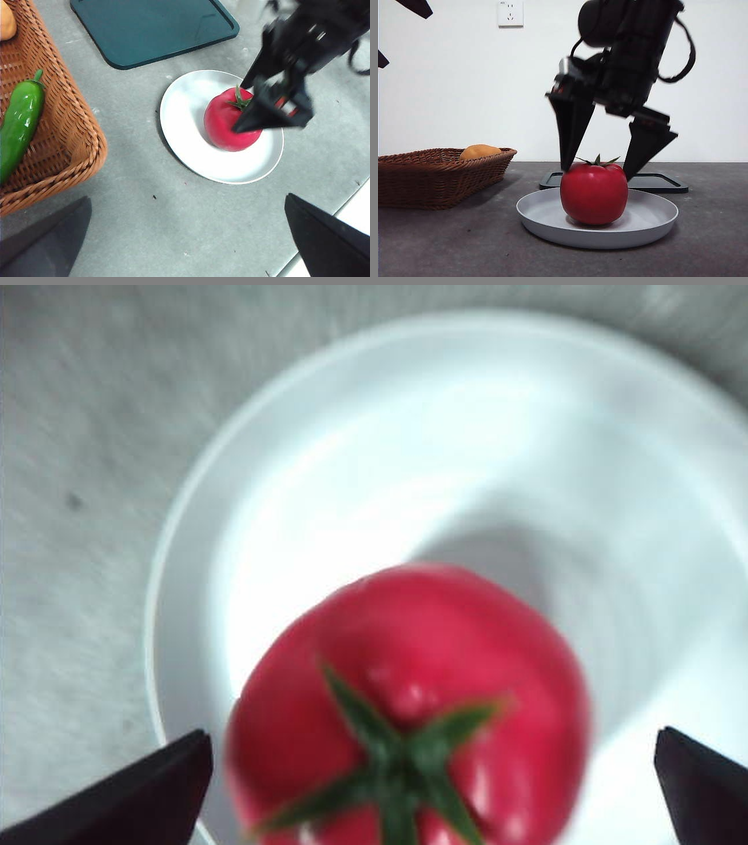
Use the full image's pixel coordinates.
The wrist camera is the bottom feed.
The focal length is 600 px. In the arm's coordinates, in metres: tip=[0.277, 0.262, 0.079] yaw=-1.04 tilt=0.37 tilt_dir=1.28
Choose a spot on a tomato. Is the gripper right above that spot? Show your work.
Tomato: pixel (412, 740)
Spot straight below the gripper: (437, 747)
Error right in the picture ≈ -0.002 m
Error up in the picture ≈ 0.005 m
Picture right, in the arm's axes = (cos(yaw), sin(yaw)) = (cos(-1.04), sin(-1.04)) = (0.506, -0.862)
Picture up, in the arm's axes = (-sin(yaw), cos(yaw)) = (0.862, 0.506)
Move = error right × picture right + error up × picture up = -0.002 × (0.506, -0.862) + 0.005 × (0.862, 0.506) = (0.003, 0.004) m
New position = tip + move = (0.277, 0.262) + (0.003, 0.004) = (0.280, 0.266) m
Length of the move = √(0.003² + 0.004²) = 0.005 m
Lined up (within 0.02 m)? 0.005 < 0.02, so yes
